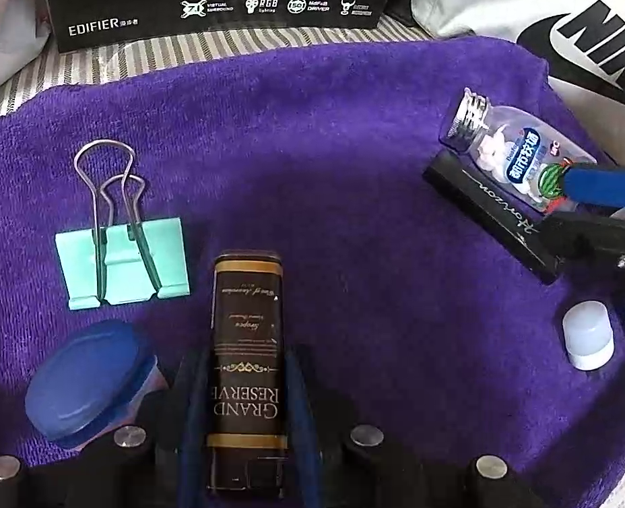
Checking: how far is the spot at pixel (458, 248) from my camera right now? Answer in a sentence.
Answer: The z-distance from the camera to the spot at pixel (458, 248) is 170 millimeters.
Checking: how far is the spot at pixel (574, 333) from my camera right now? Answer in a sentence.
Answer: The z-distance from the camera to the spot at pixel (574, 333) is 148 millimeters.
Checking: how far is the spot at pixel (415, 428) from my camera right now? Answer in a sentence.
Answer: The z-distance from the camera to the spot at pixel (415, 428) is 130 millimeters.
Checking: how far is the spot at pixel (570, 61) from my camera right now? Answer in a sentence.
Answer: The z-distance from the camera to the spot at pixel (570, 61) is 217 millimeters.
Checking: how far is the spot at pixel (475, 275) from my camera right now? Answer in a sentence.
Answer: The z-distance from the camera to the spot at pixel (475, 275) is 166 millimeters.
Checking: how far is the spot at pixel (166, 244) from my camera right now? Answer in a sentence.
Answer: The z-distance from the camera to the spot at pixel (166, 244) is 123 millimeters.
